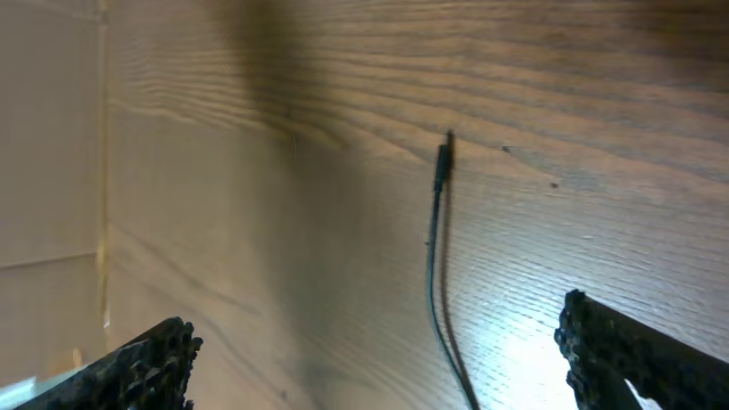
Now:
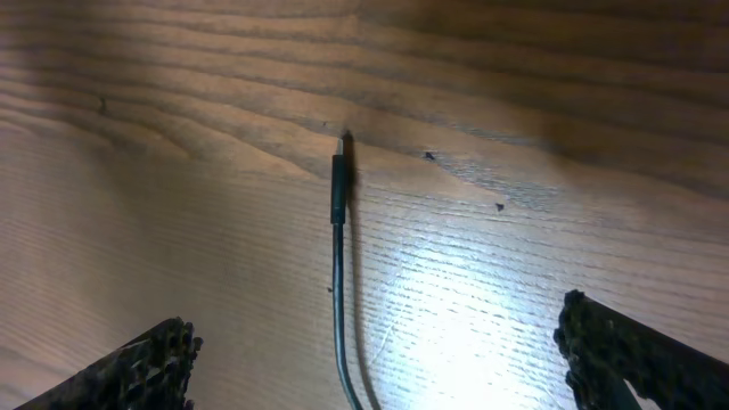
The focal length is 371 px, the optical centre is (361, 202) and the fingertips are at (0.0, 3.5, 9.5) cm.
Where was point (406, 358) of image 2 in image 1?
[477, 298]
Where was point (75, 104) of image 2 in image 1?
[271, 111]
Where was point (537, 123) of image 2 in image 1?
[584, 127]
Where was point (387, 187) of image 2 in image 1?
[475, 170]
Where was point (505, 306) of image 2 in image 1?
[554, 261]
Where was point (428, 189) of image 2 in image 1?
[504, 172]
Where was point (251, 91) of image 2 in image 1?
[388, 104]
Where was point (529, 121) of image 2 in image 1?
[578, 125]
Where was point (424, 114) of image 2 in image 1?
[504, 120]
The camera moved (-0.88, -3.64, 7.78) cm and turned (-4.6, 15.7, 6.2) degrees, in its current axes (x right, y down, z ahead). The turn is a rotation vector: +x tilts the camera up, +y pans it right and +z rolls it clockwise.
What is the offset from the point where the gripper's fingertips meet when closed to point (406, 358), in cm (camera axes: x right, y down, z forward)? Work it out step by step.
In image 1: (477, 298)
Lens distortion: small
With the camera's turn undone = (477, 298) rotated by (4.6, -15.7, -6.2) degrees = (378, 256)
Disparity in y = 256 − 358 = -102 px
Pixels from centre = 256 − 202 = 54 px
Depth = (focal length × move down − pixels from centre × move ahead) ÷ disparity = (371 × (-3.64) − 54 × 7.78) ÷ (-102) = (-1350.44 − 420.12) ÷ (-102) = -1770.56 ÷ (-102) = 17.4 cm
Right of the camera = (x − centre x) × depth ÷ focal length = (406 − 361) × 17.4 ÷ 371 = 2.1 cm
Down from the camera = (y − centre y) × depth ÷ focal length = (358 − 202) × 17.4 ÷ 371 = 7.3 cm
From the fingertips = (right, down, depth) − fingertips = (2.1, 7.3, 17.4) − (0.0, 3.5, 9.5) = (2.1, 3.8, 7.9) cm
Is that point where the fingertips would close? no
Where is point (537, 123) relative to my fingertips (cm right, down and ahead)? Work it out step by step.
In image 1: (584, 127)
Lens distortion: small
With the camera's turn undone = (584, 127) rotated by (4.6, -15.7, -6.2) degrees = (456, 89)
Disparity in x = 456 − 537 = -81 px
Pixels from centre = 456 − 361 = 95 px
Depth = (focal length × move right − pixels from centre × move ahead) ÷ disparity = (371 × (-0.88) − 95 × 7.78) ÷ (-81) = (-326.48 − 739.1) ÷ (-81) = -1065.58 ÷ (-81) = 13.2 cm
Right of the camera = (x − centre x) × depth ÷ focal length = (537 − 361) × 13.2 ÷ 371 = 6.3 cm
Down from the camera = (y − centre y) × depth ÷ focal length = (123 − 202) × 13.2 ÷ 371 = -2.8 cm
From the fingertips = (right, down, depth) − fingertips = (6.3, -2.8, 13.2) − (0.0, 3.5, 9.5) = (6.3, -6.3, 3.7) cm
Is that point where the fingertips would close? no
